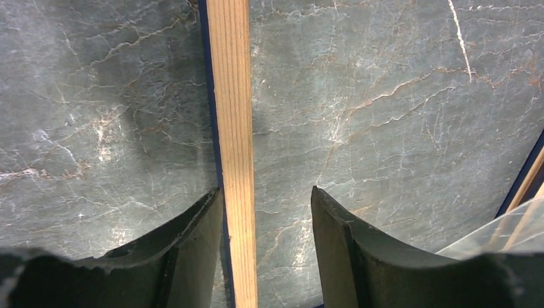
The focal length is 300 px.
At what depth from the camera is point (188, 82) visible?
0.138 metres

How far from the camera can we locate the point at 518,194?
32.1 centimetres

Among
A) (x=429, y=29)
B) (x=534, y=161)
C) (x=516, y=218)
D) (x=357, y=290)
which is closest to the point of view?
(x=357, y=290)

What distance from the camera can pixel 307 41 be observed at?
0.150 meters

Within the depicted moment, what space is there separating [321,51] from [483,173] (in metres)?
0.231

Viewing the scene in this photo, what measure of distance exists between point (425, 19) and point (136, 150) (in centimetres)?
17.3

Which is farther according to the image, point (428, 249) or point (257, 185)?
point (428, 249)

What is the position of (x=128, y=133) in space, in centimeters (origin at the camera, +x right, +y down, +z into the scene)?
(-6.7, -0.9, 13.9)

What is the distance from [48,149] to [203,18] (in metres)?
0.088

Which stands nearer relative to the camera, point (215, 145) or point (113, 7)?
point (113, 7)

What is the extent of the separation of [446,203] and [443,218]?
23 mm

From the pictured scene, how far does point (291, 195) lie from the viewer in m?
0.200

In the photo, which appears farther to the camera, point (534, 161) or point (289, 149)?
point (534, 161)

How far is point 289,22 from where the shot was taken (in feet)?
0.465

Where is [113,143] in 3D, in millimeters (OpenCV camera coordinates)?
(-74, -5, 139)

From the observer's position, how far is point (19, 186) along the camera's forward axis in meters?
0.132

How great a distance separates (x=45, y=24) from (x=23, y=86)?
2.6 cm

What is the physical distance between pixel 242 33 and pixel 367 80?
8.7 centimetres

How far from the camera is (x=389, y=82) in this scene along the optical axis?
7.23 inches

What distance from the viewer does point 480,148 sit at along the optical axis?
0.259 meters

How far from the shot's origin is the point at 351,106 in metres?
0.181

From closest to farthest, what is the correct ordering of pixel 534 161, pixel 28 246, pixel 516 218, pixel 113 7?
pixel 113 7, pixel 28 246, pixel 534 161, pixel 516 218

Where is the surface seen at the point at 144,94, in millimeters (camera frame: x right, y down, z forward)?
(-57, -27, 133)
